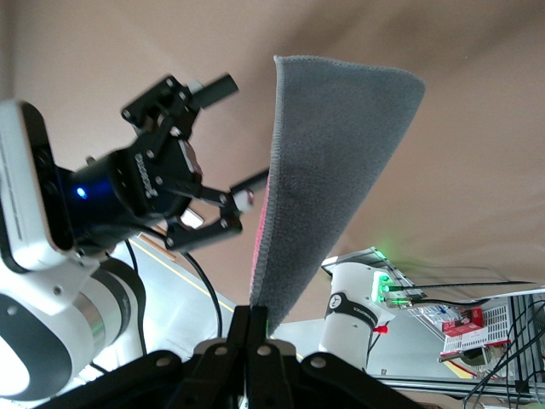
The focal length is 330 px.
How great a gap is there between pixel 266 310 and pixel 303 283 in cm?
2.5

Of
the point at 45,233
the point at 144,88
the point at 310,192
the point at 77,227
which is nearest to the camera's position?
the point at 310,192

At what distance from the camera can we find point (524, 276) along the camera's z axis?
70.3 centimetres

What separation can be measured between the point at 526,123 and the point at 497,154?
0.205 ft

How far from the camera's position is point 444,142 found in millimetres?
543

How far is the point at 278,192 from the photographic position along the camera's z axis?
178mm

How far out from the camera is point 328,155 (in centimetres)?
19.2

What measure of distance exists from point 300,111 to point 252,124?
48.3 cm

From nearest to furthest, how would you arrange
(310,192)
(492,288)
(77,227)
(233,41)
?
(310,192) → (77,227) → (233,41) → (492,288)

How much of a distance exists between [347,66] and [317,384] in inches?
7.17

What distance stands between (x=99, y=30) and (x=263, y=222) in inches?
25.95

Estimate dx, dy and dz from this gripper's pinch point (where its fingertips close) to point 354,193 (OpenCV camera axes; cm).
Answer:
(5.7, -6.7, 2.6)

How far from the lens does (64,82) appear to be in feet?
2.536

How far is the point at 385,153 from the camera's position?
0.200 meters

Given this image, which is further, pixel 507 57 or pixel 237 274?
pixel 237 274

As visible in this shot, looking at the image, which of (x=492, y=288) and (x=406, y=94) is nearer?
(x=406, y=94)

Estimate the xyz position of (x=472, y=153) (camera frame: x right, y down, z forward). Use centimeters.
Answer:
(32.5, -8.6, 53.8)

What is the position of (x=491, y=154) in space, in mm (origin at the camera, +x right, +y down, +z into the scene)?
(351, -83, 527)

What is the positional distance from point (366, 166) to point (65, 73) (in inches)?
32.45

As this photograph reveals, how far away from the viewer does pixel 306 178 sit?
18.5 centimetres

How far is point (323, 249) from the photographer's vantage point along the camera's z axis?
0.577 feet

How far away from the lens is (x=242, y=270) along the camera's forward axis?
1192 millimetres

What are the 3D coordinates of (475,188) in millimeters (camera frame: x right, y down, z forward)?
(360, -31, 586)

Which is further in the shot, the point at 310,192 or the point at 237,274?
the point at 237,274

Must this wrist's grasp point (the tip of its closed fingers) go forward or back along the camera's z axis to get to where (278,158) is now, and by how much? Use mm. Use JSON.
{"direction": "forward", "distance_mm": 21}

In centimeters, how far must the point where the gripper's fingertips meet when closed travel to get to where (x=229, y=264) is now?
105.1

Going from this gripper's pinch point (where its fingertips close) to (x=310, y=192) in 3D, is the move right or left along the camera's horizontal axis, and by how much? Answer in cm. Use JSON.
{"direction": "right", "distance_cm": 3.1}
